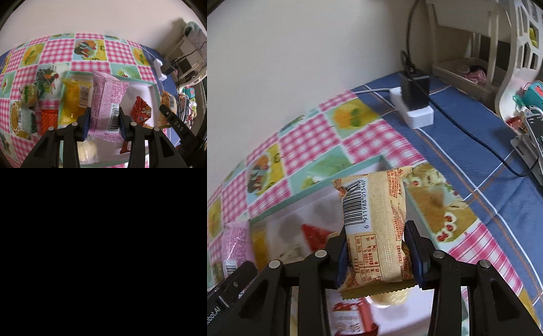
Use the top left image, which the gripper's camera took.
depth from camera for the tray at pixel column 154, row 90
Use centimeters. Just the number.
25.1

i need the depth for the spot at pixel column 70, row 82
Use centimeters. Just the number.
16.2

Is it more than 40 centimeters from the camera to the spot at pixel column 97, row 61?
Nope.

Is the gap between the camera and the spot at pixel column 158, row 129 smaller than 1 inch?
Nope.

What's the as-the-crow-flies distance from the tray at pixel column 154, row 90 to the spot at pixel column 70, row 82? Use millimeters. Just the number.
275

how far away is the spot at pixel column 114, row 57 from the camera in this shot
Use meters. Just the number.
0.279

